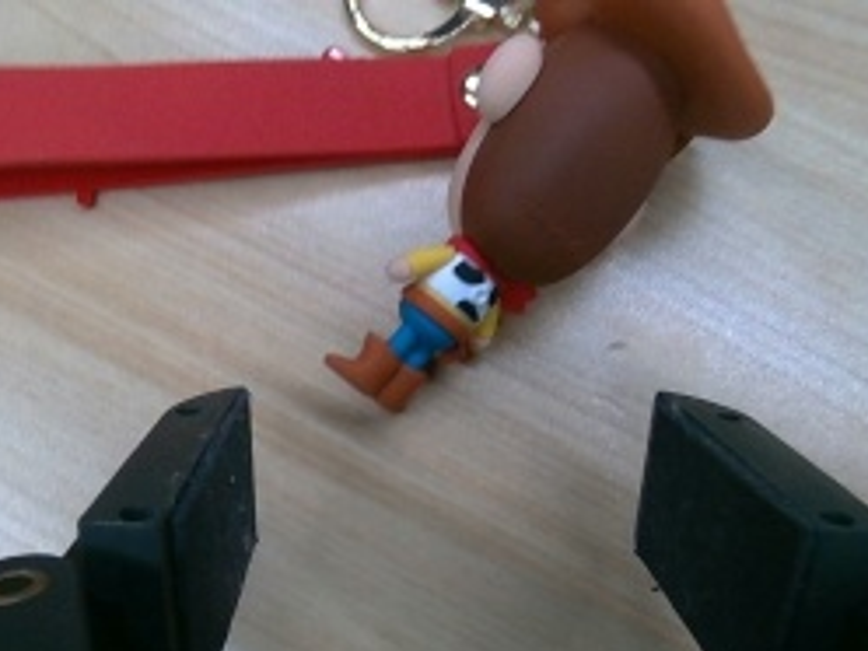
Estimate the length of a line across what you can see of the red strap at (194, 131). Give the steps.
Physical size ≈ 1.7 cm
Edges: (192, 66), (197, 178)
Size in pixels = √((197 - 192)² + (178 - 66)²) = 112 px
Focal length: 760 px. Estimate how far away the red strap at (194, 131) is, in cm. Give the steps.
Depth = focal length · physical size / size in pixels = 760 · 1.7 / 112 = 11.5 cm
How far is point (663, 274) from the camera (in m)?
0.122
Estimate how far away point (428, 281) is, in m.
0.107
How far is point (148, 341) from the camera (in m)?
0.125
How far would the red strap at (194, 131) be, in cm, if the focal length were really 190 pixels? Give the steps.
Depth = focal length · physical size / size in pixels = 190 · 1.7 / 112 = 2.9 cm
